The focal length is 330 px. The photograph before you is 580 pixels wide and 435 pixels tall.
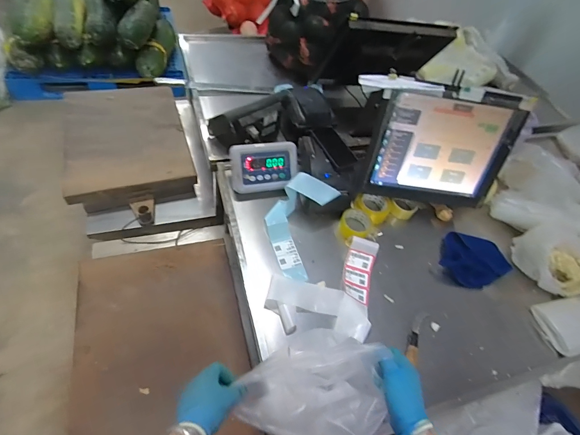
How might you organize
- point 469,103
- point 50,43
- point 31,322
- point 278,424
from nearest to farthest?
point 278,424
point 469,103
point 31,322
point 50,43

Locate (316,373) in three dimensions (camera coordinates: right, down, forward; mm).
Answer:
(43, 253, 538)

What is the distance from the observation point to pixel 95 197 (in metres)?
1.156

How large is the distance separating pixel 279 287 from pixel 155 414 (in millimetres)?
444

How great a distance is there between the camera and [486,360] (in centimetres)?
83.0

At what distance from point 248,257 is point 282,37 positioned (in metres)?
0.960

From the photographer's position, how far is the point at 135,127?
1.335 meters

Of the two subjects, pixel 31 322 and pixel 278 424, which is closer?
pixel 278 424

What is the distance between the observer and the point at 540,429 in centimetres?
87.8

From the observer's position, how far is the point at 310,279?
862 mm

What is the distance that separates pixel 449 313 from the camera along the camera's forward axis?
0.883 metres

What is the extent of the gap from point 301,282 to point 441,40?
35.24 inches

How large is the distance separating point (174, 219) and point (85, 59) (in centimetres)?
147.0

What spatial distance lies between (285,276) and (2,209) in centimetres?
165.7

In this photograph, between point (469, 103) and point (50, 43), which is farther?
point (50, 43)

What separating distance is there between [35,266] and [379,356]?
5.187 feet

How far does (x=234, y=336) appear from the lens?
949mm

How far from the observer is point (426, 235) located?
1043 millimetres

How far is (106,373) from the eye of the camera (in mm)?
846

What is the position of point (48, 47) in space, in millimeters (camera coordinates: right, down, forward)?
(-1462, -1030, 1932)

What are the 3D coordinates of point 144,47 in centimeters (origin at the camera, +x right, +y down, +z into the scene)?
(-94.9, -110.4, 208.2)

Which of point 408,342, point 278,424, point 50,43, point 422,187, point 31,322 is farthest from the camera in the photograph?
point 50,43
